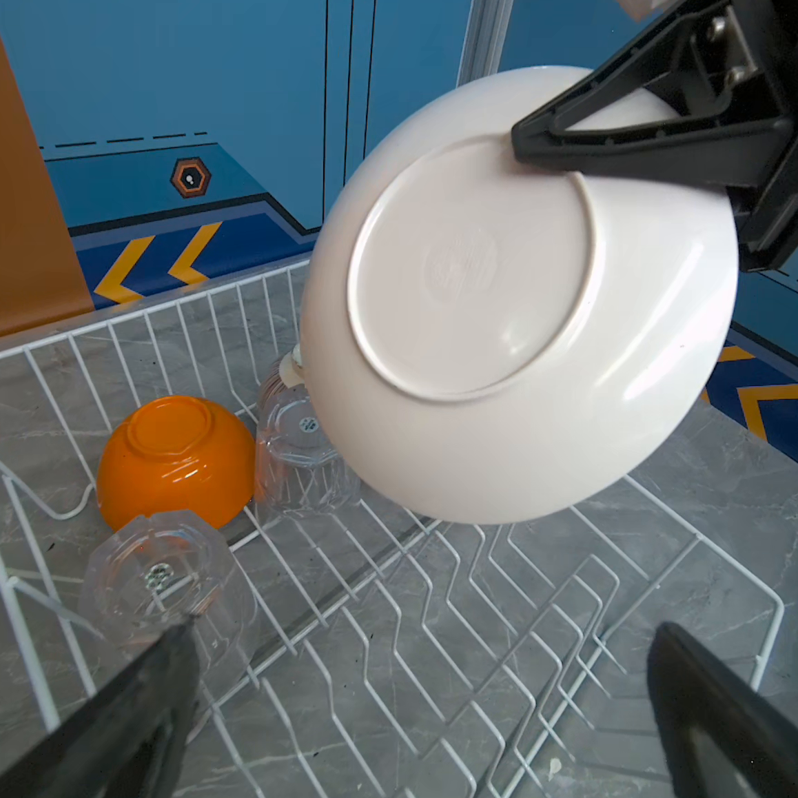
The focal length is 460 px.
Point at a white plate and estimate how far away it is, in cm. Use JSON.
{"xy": [497, 324], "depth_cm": 16.6}
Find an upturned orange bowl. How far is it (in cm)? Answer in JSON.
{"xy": [174, 461], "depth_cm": 32.1}
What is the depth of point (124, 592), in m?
0.228
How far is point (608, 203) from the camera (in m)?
0.156
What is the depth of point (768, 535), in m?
0.476
